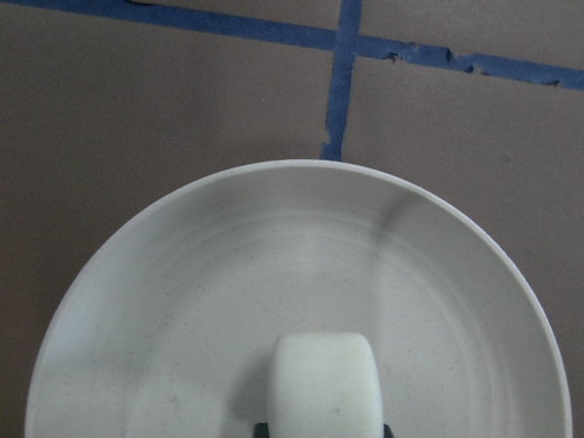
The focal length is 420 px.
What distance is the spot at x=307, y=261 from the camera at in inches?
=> Maybe 7.2 inches.
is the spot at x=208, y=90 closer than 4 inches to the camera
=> no
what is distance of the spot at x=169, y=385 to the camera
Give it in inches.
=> About 6.9 inches.
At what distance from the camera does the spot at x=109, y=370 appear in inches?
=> About 6.7 inches.
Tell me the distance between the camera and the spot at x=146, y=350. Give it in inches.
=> Somewhere near 6.9 inches.
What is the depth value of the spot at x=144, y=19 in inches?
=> The camera is 7.5 inches from the spot at x=144, y=19.
